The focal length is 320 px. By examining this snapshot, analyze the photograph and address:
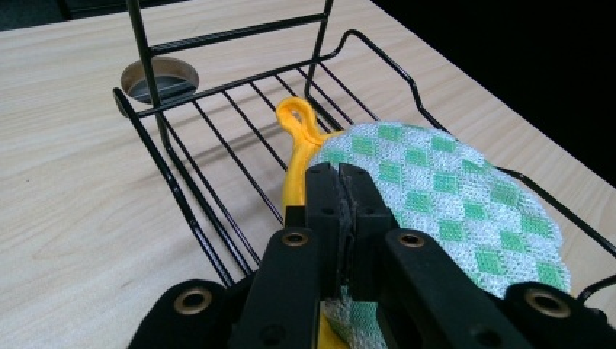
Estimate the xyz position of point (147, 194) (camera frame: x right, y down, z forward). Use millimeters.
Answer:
(-86, 10, 168)

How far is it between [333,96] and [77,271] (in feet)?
0.624

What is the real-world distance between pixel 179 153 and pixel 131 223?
48 mm

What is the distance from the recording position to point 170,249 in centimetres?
15.4

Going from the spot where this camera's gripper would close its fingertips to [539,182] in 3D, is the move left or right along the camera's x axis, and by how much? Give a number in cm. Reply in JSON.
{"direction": "right", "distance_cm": 16.7}

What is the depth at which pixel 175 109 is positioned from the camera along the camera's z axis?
20.3 cm

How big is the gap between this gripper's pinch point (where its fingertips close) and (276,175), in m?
0.085

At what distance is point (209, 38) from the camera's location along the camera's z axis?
148mm

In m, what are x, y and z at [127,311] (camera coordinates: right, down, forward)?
(-0.078, 0.059, 0.136)

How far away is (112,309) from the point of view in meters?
0.135

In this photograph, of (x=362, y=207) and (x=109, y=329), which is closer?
(x=362, y=207)

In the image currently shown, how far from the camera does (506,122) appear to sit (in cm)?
27.3

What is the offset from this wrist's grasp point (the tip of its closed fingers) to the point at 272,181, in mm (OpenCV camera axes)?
(-31, -4, 76)

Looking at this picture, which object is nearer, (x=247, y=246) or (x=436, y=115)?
(x=247, y=246)

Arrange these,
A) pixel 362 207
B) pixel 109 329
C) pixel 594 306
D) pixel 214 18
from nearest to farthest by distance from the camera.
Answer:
pixel 362 207, pixel 109 329, pixel 594 306, pixel 214 18

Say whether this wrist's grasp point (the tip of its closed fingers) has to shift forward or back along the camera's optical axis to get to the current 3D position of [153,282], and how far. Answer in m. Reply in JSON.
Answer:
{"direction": "forward", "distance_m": 0.031}

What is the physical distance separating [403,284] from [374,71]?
0.789 ft

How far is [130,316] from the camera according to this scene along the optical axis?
0.135 meters

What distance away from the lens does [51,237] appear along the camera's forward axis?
0.146m

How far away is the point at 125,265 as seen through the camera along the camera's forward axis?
5.75 inches

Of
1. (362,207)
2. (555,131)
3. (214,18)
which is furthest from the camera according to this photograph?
(555,131)

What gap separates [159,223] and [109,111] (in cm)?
8.5

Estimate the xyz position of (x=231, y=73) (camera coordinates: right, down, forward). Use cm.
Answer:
(-5.7, -7.6, 23.5)

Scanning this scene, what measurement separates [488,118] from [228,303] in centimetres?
28.1

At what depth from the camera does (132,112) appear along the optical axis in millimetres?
125

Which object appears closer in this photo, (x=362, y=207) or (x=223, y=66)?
(x=362, y=207)
